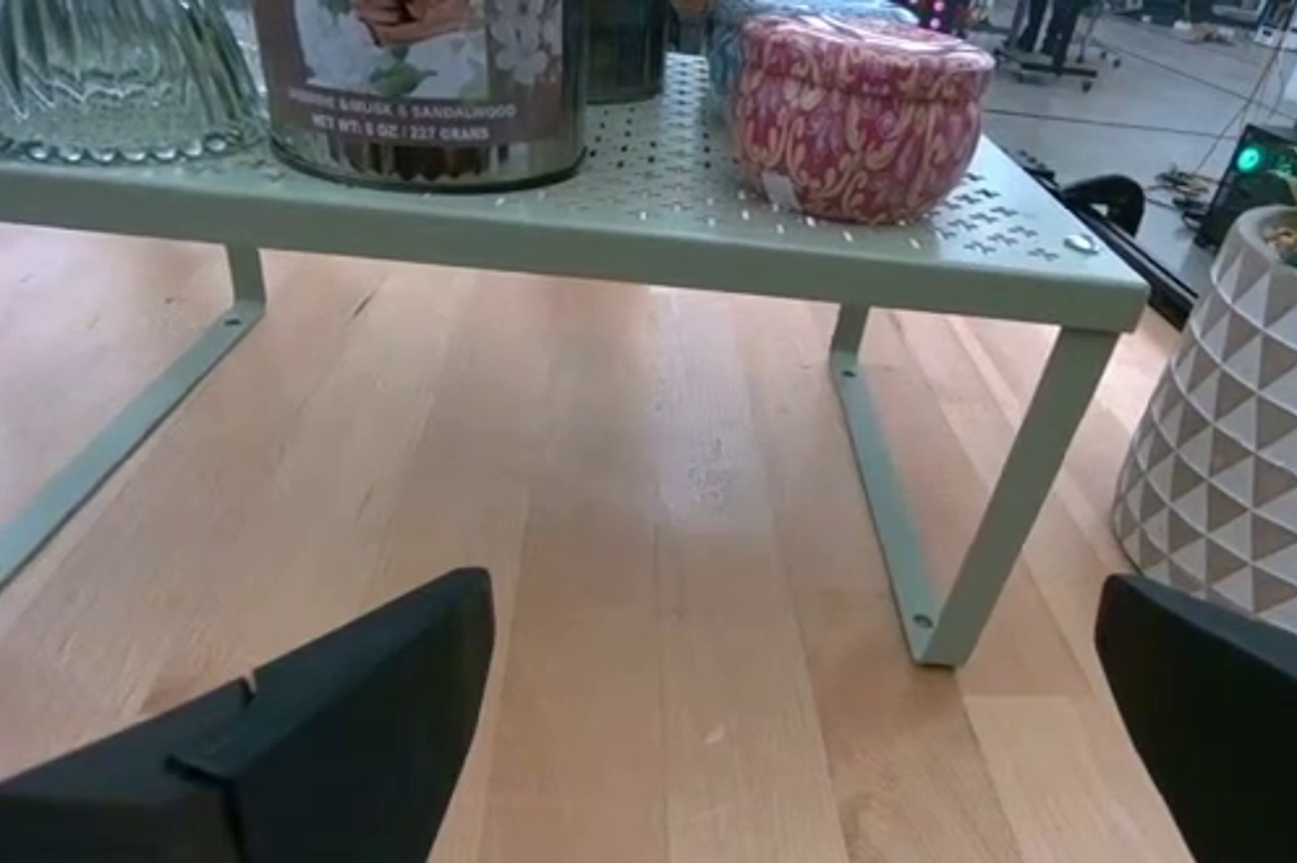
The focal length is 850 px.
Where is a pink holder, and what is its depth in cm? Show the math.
Pixel: (861, 92)
Edge pixels: (736, 105), (975, 135)
Apparent size = √((975 - 736)² + (135 - 105)²) = 241 px
Actual size ≈ 5.7 cm
Distance = focal length · actual size / apparent size = 850 · 5.7 / 241 = 20.1 cm
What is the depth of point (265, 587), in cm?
26.3
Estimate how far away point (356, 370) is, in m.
0.371
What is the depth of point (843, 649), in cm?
27.4
